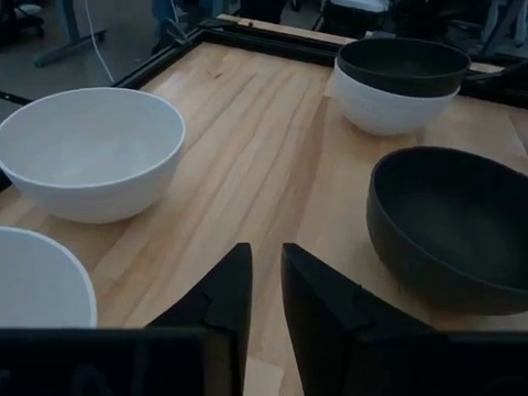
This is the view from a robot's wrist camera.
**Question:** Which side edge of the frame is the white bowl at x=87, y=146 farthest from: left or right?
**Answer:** Right.

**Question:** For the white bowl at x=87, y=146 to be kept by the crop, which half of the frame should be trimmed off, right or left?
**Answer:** Right.

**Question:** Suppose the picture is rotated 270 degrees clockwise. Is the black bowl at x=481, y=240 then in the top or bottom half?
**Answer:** Top.

